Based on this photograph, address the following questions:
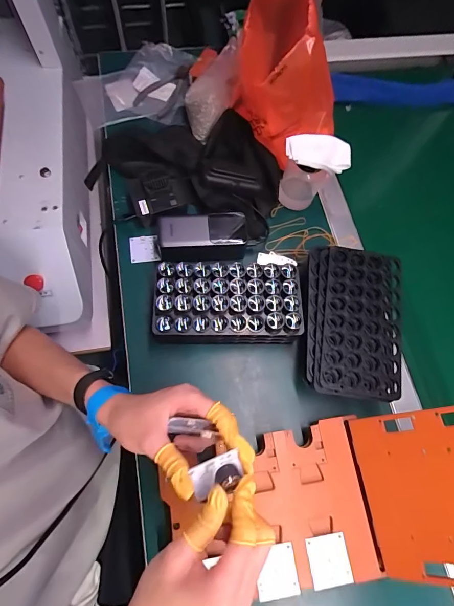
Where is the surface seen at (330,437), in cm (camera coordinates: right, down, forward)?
(12.8, 16.7, 42.6)

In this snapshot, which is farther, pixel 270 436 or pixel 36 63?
pixel 36 63

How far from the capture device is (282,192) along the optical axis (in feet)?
1.865

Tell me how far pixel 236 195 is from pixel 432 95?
49.6 cm

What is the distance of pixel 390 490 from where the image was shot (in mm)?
380

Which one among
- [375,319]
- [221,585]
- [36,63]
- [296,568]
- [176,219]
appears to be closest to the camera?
[221,585]

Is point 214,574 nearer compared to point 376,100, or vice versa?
point 214,574

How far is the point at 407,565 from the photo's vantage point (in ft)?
1.163

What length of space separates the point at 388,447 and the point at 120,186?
525 mm

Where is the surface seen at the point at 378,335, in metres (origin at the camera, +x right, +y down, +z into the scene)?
(0.195, 0.042, 0.441)

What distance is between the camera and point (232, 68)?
0.559 metres

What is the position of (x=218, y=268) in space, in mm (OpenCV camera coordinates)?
(-11, -45, 453)

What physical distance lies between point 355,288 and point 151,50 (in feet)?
1.902

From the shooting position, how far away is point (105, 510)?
52.0 cm

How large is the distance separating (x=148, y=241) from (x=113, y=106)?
0.274m

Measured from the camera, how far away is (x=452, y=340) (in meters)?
0.901

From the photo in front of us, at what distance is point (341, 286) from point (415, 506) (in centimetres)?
26.1

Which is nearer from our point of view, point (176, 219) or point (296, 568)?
point (296, 568)

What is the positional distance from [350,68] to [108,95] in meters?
0.492

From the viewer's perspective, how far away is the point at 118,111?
1.968 ft

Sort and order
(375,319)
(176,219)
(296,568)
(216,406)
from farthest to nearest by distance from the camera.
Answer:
(176,219) > (375,319) > (296,568) > (216,406)

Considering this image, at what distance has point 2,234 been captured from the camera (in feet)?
1.747

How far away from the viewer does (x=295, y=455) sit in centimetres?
41.6
